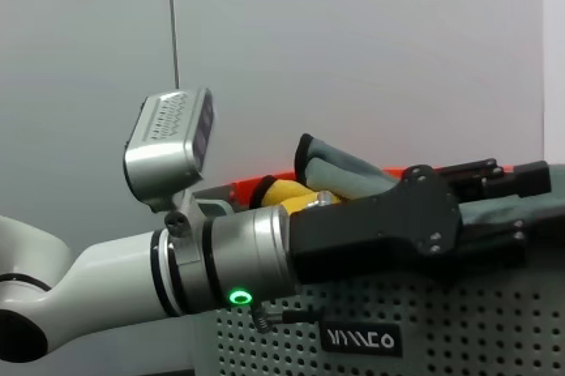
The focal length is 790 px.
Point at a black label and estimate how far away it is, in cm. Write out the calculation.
Location: (369, 338)
Edges: (322, 336), (401, 340)
Size in the image = √((401 − 322)² + (340 − 336)²) = 79 px
True size ≈ 5.4 cm
Depth = focal length × true size ÷ size in the image = 790 × 5.4 ÷ 79 = 54.0 cm
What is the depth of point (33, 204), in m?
0.753
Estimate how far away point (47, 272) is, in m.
0.519
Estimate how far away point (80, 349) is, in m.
0.771
